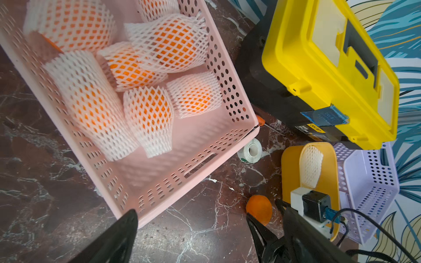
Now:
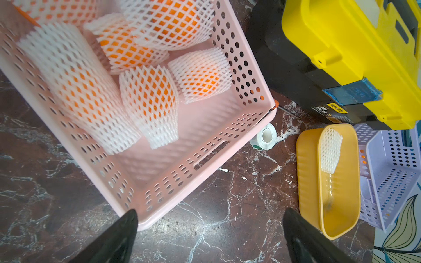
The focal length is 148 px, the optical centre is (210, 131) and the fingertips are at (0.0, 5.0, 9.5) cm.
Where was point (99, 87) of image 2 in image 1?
[107, 102]
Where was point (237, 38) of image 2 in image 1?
[226, 66]
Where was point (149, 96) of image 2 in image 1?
[148, 112]
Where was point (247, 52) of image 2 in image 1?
[235, 78]
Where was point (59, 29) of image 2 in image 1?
[78, 55]
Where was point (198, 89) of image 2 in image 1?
[192, 107]
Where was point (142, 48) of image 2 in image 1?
[145, 71]
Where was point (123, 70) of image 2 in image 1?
[127, 88]
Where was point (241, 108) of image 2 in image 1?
[230, 124]
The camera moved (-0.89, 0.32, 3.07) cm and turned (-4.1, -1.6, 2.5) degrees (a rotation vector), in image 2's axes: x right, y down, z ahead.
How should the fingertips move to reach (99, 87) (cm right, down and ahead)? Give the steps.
Same point in image 1: (107, 102)
Lens distortion: small
With the camera's turn undone = (107, 102) rotated by (4.1, 1.6, -2.5) degrees = (110, 96)
Parallax in x = 110 − 99 = 11 px
Pixels from centre = 110 − 210 = -100 px
Depth = (focal length × move right − pixels from centre × move ahead) / parallax = (148 × (-0.89) − (-100) × 3.07) / 11 = (-131.72 − (-307)) / 11 = 175.28 / 11 = 15.9 cm
Right of the camera ≈ -11.9 cm
Down from the camera ≈ -4.5 cm
From the fingertips = (right, down, depth) − fingertips = (-11.9, -4.5, 15.9) − (0.0, 5.0, 9.5) = (-11.9, -9.5, 6.4) cm
Between the fingers? no
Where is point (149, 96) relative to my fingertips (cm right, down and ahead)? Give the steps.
Same point in image 1: (148, 112)
Lens distortion: small
With the camera's turn undone = (148, 112) rotated by (4.1, 1.6, -2.5) degrees = (151, 104)
Parallax in y = 104 − 96 = 8 px, too small to triangulate
Depth ≈ 17.9 cm
Right of the camera ≈ -7.4 cm
Down from the camera ≈ -3.9 cm
From the fingertips = (right, down, depth) − fingertips = (-7.4, -3.9, 17.9) − (0.0, 5.0, 9.5) = (-7.4, -8.9, 8.4) cm
Between the fingers? no
